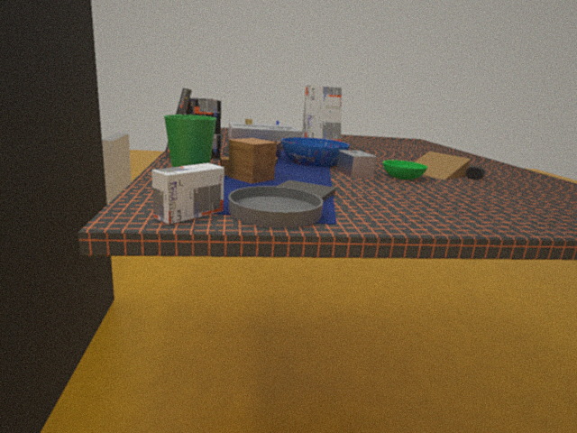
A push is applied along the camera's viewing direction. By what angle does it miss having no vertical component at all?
around 18 deg
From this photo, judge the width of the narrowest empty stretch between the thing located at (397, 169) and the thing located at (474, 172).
around 4.2 inches
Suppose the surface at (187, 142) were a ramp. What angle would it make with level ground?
around 83 deg
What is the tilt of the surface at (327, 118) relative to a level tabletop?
around 72 deg
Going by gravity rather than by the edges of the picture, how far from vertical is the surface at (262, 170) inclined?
around 0 deg
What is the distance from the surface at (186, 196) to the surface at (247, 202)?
around 3.9 inches
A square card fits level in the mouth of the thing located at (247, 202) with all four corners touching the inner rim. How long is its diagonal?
around 4.5 inches
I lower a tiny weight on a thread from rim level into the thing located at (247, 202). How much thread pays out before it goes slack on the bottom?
around 0.6 inches
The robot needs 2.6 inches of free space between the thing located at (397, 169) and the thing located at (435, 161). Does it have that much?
no
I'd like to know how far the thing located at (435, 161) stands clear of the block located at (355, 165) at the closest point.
around 4.5 inches
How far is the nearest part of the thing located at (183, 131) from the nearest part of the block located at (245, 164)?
around 1.0 inches
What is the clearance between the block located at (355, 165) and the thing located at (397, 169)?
around 0.8 inches
